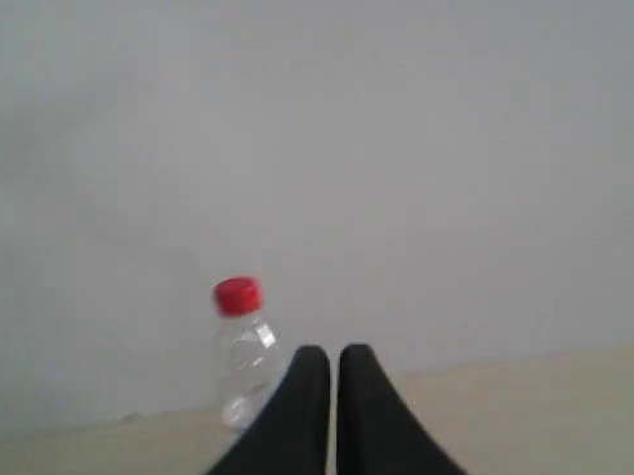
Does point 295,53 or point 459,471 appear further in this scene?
point 295,53

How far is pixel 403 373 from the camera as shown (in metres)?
0.729

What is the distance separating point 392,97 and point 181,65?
7.95 inches

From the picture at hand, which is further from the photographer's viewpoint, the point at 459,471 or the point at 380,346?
the point at 380,346

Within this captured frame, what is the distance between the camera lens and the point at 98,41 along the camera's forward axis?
0.592m

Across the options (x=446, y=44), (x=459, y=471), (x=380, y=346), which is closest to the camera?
(x=459, y=471)

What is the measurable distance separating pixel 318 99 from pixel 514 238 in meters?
0.254

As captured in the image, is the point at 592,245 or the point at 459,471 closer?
the point at 459,471

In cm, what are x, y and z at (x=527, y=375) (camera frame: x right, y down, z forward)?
(23.4, 15.3, 70.5)

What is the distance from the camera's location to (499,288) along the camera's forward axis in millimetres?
691

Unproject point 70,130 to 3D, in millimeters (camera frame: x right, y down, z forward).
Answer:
(-238, -104, 624)

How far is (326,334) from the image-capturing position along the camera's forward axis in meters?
0.710

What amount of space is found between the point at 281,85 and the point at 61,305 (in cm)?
33.5

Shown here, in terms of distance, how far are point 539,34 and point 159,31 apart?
35.3 cm

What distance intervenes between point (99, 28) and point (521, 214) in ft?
1.473

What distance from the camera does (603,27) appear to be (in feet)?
1.916

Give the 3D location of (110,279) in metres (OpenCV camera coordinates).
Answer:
(-0.217, 0.044, 0.683)

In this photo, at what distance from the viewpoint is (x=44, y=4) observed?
1.899ft

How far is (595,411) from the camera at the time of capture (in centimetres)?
62.0

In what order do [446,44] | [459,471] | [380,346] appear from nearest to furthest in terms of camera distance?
[459,471] → [446,44] → [380,346]

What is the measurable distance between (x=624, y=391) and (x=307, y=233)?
14.17 inches

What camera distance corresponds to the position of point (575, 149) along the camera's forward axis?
24.83 inches

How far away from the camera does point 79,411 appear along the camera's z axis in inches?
29.35
